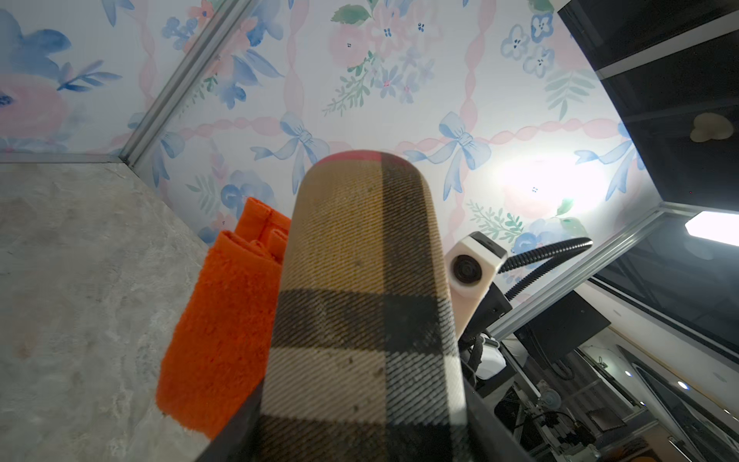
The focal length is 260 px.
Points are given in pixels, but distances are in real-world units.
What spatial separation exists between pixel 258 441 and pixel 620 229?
884 mm

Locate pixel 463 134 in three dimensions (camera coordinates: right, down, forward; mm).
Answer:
(235, -222, 611)

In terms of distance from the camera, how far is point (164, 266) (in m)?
0.547

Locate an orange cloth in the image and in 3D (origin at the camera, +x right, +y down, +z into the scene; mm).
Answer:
[223,332], at (-65, 42, 120)

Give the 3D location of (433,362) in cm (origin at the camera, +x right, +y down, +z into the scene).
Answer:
(2.0, 3.3, 7.3)

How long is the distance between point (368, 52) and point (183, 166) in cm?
55.1

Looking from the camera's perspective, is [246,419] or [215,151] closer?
[246,419]

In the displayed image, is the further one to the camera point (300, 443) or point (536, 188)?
point (536, 188)

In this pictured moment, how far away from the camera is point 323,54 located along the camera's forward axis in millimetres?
601

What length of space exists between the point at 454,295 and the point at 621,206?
28.43 inches

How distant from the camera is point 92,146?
589 millimetres

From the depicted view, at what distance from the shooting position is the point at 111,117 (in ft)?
1.893

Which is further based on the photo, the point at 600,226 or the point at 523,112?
the point at 600,226

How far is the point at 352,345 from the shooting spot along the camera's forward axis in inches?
2.83

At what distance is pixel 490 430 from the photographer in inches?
2.84

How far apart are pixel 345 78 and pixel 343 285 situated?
2.107ft

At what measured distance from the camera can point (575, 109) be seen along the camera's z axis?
576mm

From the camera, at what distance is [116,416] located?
1.138 ft
